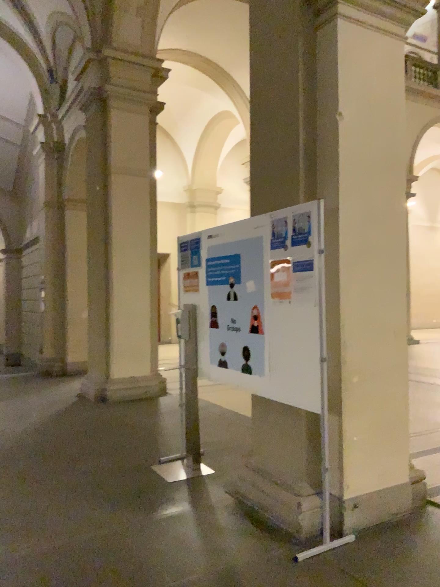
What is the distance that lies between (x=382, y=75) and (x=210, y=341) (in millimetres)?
2171

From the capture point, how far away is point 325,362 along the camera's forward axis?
2766 millimetres

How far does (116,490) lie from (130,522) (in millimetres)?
528

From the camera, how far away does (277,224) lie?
9.79 ft

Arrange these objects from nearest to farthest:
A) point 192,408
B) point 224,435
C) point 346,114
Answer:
point 346,114, point 192,408, point 224,435

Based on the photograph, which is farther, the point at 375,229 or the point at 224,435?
the point at 224,435

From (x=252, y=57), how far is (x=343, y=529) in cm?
307

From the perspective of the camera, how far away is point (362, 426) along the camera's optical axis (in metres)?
2.95

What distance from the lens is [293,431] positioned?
2.98 m

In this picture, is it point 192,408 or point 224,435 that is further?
point 224,435

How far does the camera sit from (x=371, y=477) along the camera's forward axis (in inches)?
117

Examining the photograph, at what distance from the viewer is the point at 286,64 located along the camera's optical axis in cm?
306

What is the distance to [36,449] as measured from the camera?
4426mm

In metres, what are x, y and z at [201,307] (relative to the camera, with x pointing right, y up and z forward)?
(-0.14, -0.16, 3.85)

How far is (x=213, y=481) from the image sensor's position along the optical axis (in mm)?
3635

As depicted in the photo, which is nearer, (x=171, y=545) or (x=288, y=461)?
(x=171, y=545)

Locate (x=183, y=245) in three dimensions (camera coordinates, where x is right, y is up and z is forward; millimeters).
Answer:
(-297, 347, 4074)

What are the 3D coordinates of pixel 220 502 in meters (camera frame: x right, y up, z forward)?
(0.01, -1.45, 3.29)

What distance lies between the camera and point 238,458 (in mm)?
4078

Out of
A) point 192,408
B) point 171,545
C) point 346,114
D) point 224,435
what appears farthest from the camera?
point 224,435

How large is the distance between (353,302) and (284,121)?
1.21 metres

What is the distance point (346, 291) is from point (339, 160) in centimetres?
78

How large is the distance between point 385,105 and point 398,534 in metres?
2.60
